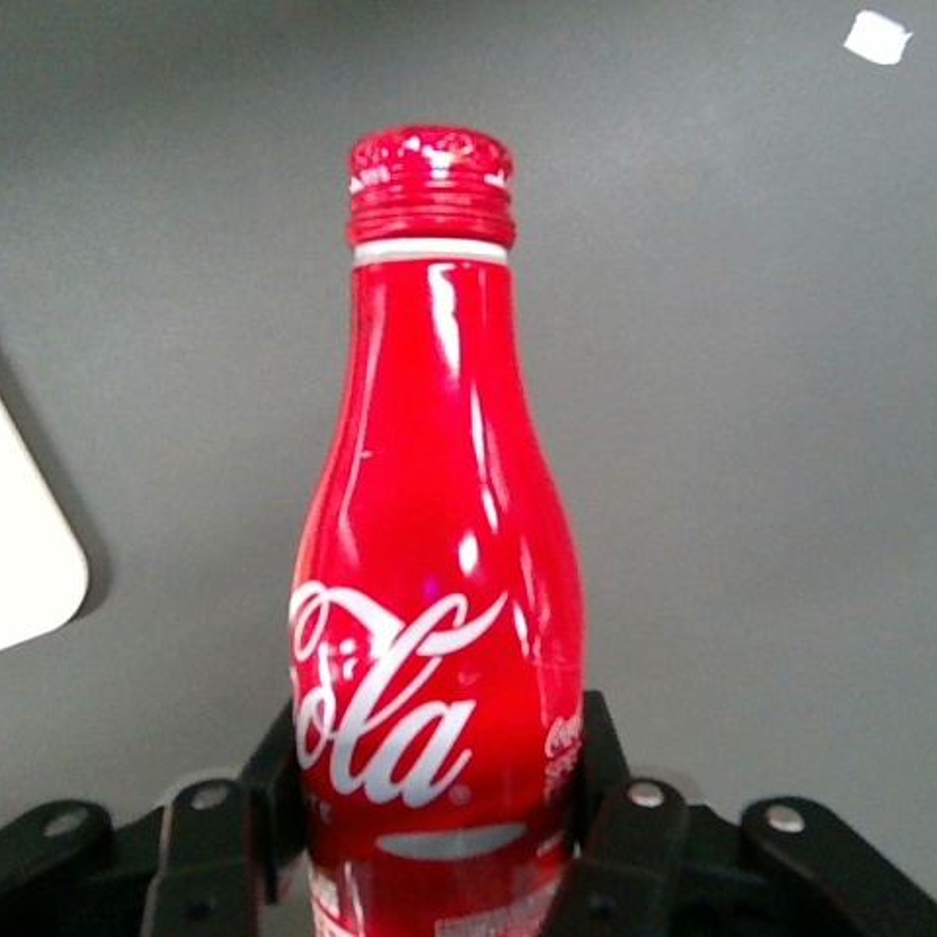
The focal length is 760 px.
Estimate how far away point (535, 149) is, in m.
0.375
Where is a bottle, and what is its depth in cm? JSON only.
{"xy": [434, 600], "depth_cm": 11.1}
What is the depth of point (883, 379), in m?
0.411
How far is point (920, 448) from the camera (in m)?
0.421
